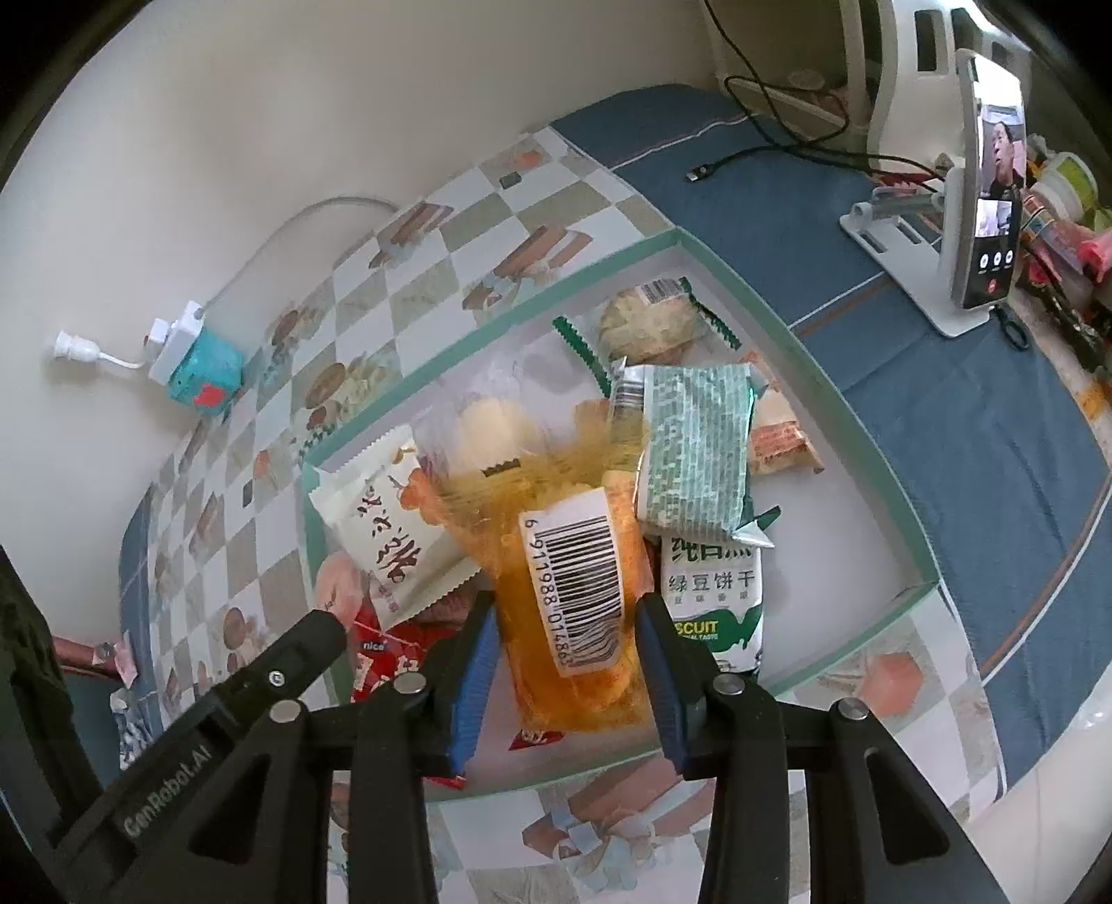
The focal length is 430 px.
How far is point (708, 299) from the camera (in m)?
0.215
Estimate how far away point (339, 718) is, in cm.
6.9
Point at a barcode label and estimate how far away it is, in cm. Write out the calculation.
Position in the image: (578, 592)
Edges: (536, 595), (622, 574)
Span in the image = √((622 − 536)² + (595 − 574)²) = 89 px
Actual span ≈ 2.5 cm
Distance = focal length × actual span ÷ span in the image = 430 × 2.5 ÷ 89 = 12.1 cm
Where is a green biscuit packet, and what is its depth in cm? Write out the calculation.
Position in the image: (695, 444)
Edges: (683, 366), (687, 538)
Span in the image = √((687 − 683)² + (538 − 366)²) = 172 px
Actual span ≈ 6.1 cm
Distance = focal length × actual span ÷ span in the image = 430 × 6.1 ÷ 172 = 15.2 cm
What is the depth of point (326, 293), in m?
0.385
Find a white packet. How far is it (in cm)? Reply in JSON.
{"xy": [390, 537], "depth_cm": 17.9}
